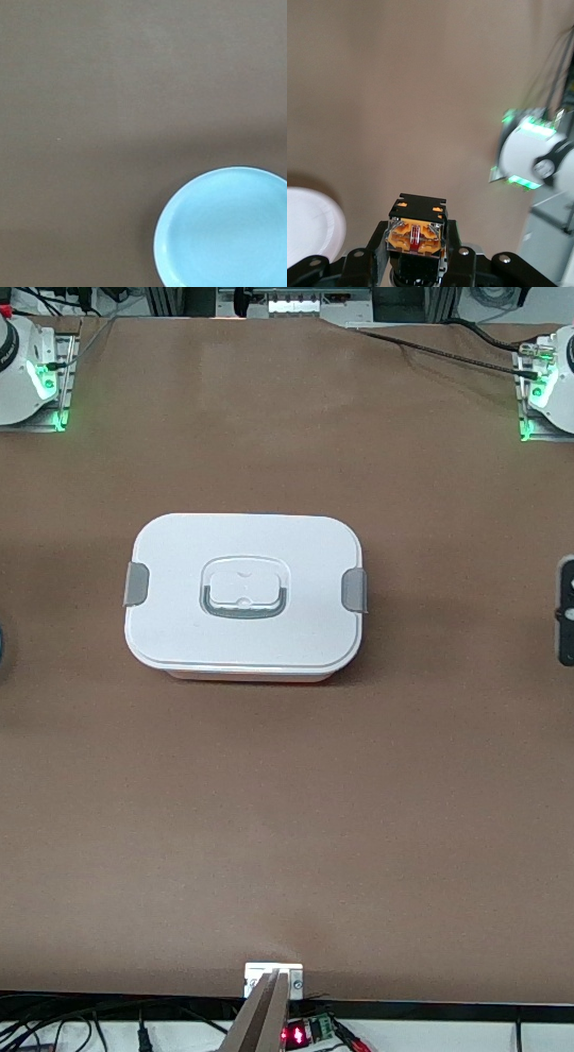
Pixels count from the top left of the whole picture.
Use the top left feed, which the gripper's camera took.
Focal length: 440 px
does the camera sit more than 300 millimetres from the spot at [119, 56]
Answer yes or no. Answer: Yes
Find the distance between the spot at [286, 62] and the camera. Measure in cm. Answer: About 45 centimetres
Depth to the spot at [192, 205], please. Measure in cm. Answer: About 49 centimetres
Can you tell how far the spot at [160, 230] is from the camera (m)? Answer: About 0.48 metres
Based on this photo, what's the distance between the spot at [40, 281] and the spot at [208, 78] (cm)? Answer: About 30 centimetres
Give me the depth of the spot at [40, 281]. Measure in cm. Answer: About 53 centimetres
